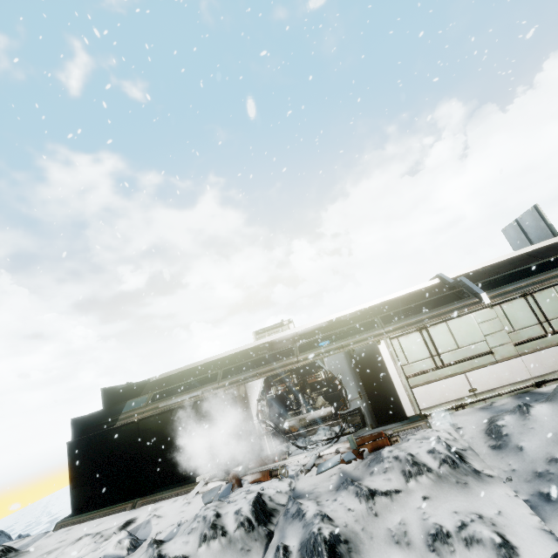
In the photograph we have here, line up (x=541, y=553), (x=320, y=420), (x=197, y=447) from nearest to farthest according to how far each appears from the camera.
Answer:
(x=541, y=553) → (x=197, y=447) → (x=320, y=420)

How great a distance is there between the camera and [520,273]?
579 inches

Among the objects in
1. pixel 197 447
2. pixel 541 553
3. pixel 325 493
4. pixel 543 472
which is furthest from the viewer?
pixel 197 447

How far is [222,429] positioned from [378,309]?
27.5 ft

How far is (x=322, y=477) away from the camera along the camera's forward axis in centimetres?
809

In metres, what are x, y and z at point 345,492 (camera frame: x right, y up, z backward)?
(1.53, -4.88, -6.38)

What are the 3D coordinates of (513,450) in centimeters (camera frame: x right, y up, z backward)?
(547, -400, -652)

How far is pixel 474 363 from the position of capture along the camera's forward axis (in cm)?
945

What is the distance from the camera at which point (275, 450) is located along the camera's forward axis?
10.4 meters

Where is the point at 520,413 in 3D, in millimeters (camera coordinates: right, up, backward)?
(6213, -3459, -7164)

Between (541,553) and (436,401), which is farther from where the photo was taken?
(436,401)

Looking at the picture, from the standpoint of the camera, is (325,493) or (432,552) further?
(325,493)

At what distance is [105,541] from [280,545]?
5569 millimetres

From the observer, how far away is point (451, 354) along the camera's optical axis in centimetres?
967

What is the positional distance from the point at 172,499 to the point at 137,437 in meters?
2.97

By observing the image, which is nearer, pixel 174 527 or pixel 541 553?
pixel 541 553

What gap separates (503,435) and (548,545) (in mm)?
2829

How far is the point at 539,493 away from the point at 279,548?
16.9ft

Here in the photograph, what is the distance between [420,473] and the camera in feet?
20.5

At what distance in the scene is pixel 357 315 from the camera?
13.2 metres

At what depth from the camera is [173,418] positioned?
1138 cm

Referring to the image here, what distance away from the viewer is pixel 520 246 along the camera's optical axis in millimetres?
17562

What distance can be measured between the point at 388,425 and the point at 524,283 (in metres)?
7.12
